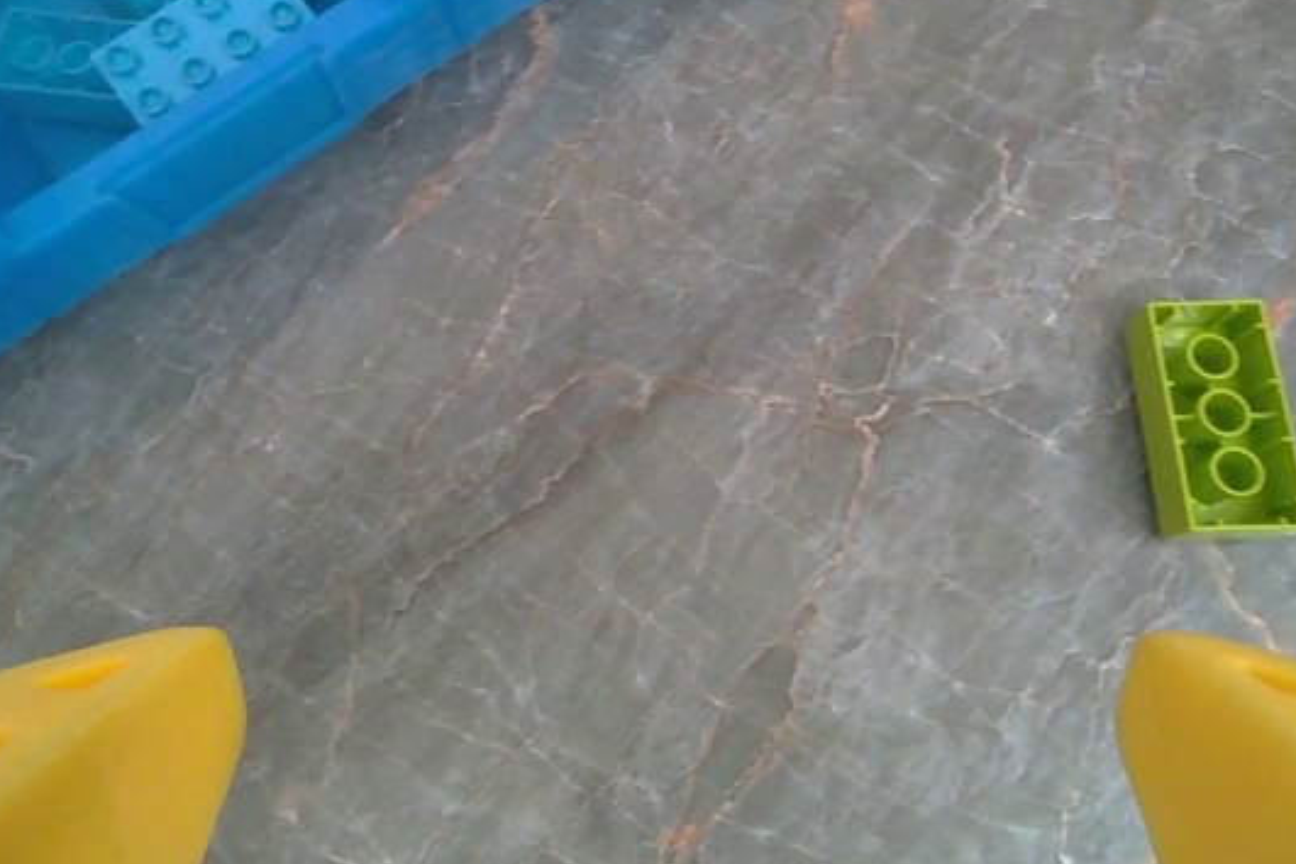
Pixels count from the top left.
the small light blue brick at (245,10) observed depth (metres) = 0.303
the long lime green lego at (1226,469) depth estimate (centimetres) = 26.0
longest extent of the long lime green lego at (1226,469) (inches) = 2.5
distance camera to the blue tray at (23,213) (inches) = 10.6
